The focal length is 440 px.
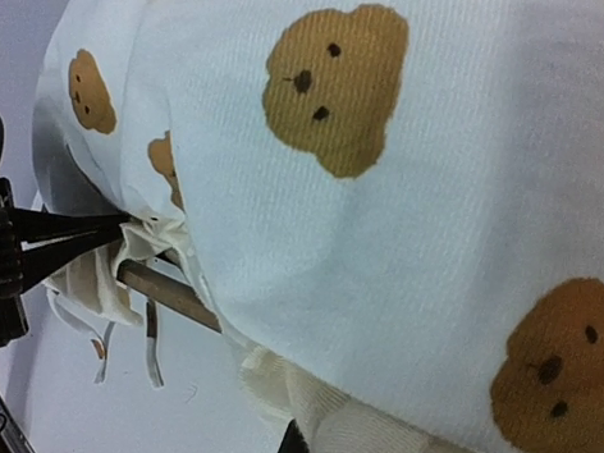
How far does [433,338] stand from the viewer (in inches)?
3.31

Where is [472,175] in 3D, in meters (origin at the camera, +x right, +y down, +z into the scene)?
(0.034, -0.010, 0.082)

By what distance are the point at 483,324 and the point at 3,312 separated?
0.24m

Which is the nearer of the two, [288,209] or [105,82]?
[288,209]

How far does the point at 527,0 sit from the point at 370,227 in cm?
5.9

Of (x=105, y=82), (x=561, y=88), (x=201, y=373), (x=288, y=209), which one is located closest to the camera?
(x=561, y=88)

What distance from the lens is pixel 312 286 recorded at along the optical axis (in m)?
0.10

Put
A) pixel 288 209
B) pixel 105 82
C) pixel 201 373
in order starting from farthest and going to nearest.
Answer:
pixel 201 373 → pixel 105 82 → pixel 288 209

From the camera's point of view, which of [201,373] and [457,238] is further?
[201,373]

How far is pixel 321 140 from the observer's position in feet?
0.31

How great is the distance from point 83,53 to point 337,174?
0.14 meters

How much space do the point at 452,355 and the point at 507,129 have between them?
4.6 cm

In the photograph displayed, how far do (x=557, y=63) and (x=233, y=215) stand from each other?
0.08m

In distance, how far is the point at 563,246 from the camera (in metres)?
0.08

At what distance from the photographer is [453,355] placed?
8.2 cm

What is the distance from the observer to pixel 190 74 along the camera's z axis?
0.371 feet

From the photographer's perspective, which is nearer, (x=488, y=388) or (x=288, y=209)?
(x=488, y=388)

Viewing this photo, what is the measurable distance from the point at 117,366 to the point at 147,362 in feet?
0.18

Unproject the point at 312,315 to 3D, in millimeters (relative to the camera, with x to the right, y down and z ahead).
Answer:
(2, 19, 94)

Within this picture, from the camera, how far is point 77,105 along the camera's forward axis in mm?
187

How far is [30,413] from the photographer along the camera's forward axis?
0.49 m

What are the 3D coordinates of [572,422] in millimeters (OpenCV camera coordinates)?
(55, 41, 73)

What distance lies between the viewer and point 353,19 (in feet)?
0.29
